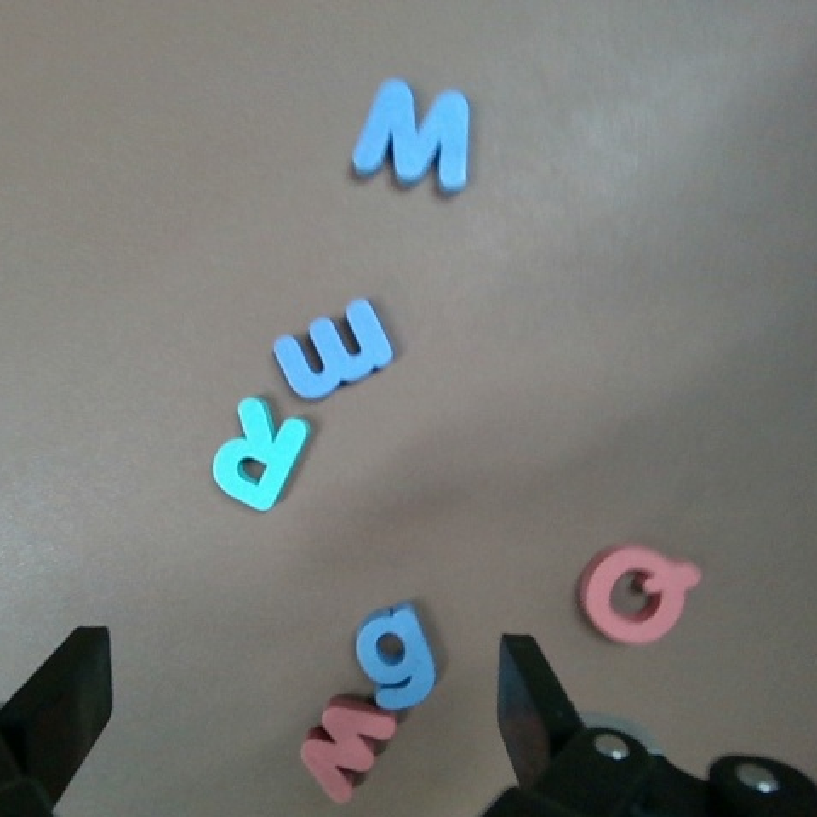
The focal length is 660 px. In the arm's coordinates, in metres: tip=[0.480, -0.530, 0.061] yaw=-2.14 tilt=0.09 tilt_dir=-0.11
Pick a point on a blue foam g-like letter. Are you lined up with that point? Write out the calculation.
Blue foam g-like letter: at (404, 676)
Going straight down, the gripper lands at: (327, 589)
Error right in the picture: about 0.026 m
Error up in the picture: about -0.028 m
Picture right, in the arm's axes = (cos(yaw), sin(yaw)) = (cos(-2.14), sin(-2.14)) = (-0.539, -0.842)
Picture up, in the arm's axes = (-sin(yaw), cos(yaw)) = (0.842, -0.539)
Move = error right * picture right + error up * picture up = 0.026 * (-0.539, -0.842) + (-0.028) * (0.842, -0.539) = (-0.038, -0.007) m
Goal = tip + move = (0.480, -0.530) + (-0.038, -0.007) = (0.442, -0.537) m
Distance to move = sqrt((-0.038)^2 + (-0.007)^2) = 0.039 m
Lined up (within 0.02 m)? 0.039 >= 0.02, so no
